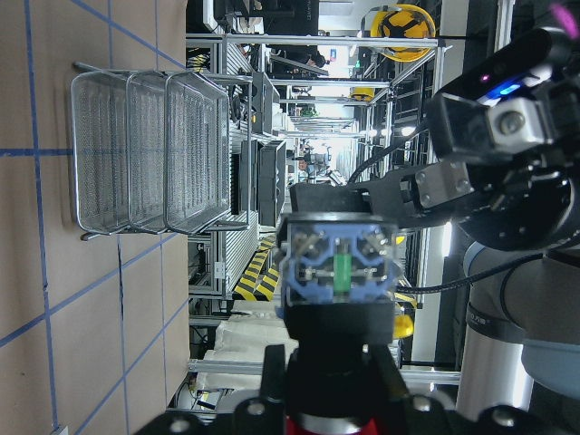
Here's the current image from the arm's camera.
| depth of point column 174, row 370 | 125.7 cm |
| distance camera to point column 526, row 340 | 36.2 cm |
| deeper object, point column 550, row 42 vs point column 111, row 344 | point column 111, row 344 |
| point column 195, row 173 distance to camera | 83.2 cm |
